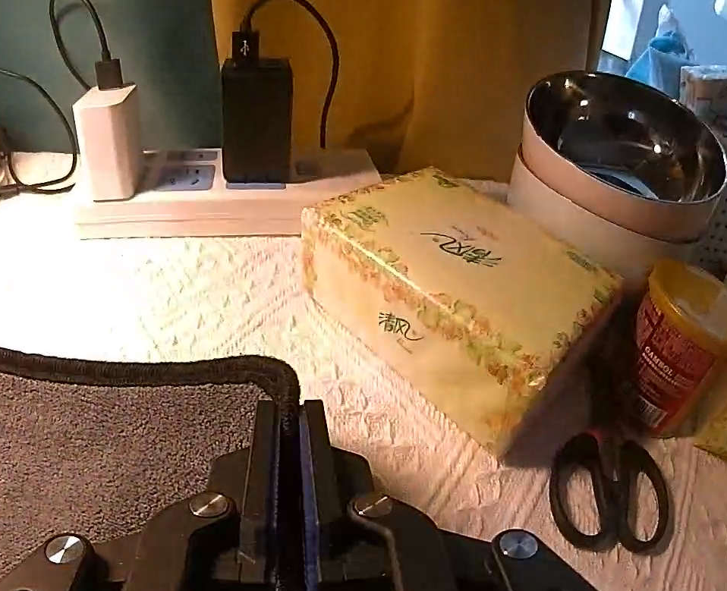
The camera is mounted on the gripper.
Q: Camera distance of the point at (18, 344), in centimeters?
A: 17.0 cm.
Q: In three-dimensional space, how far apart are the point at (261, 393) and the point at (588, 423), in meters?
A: 0.141 m.
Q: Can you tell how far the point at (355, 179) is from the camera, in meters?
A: 0.280 m.
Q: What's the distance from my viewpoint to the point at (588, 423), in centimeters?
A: 18.5 cm.
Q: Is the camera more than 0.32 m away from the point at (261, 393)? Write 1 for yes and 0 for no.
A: 0
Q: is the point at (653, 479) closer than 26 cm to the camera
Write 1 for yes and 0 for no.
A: 1
